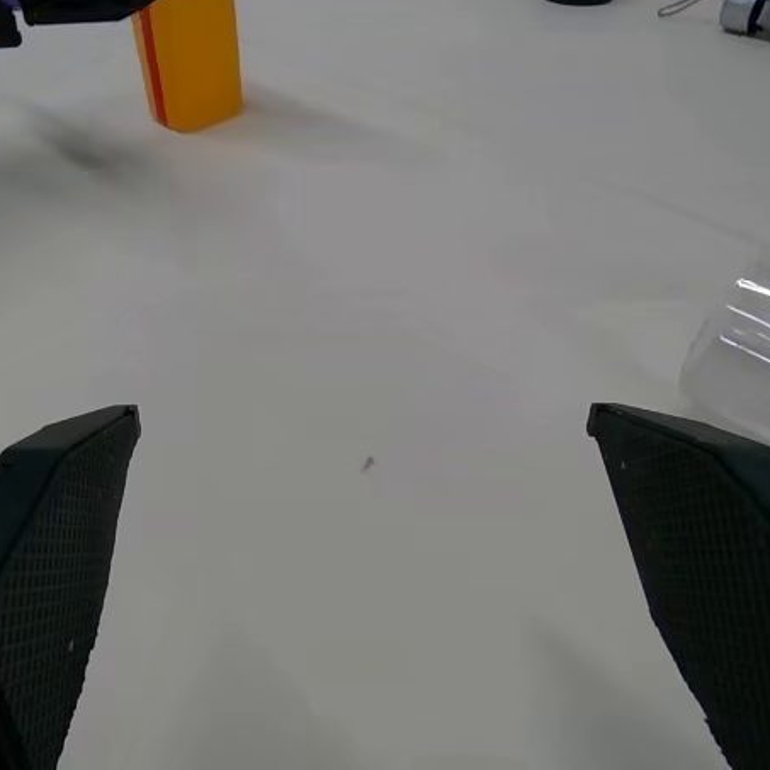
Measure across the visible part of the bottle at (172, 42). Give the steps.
Actual size ≈ 5.9 cm
Endpoints: (136, 45), (236, 37)
Apparent size = sqrt((236 - 136)^2 + (45 - 37)^2) = 100 px
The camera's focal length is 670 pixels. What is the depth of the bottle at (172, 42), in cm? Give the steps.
Depth = focal length * actual size / apparent size = 670 * 5.9 / 100 = 39.5 cm
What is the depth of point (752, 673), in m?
0.07
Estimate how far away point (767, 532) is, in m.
0.07
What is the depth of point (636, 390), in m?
0.23
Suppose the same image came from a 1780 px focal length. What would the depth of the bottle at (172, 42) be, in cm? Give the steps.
Depth = focal length * actual size / apparent size = 1780 * 5.9 / 100 = 105.0 cm
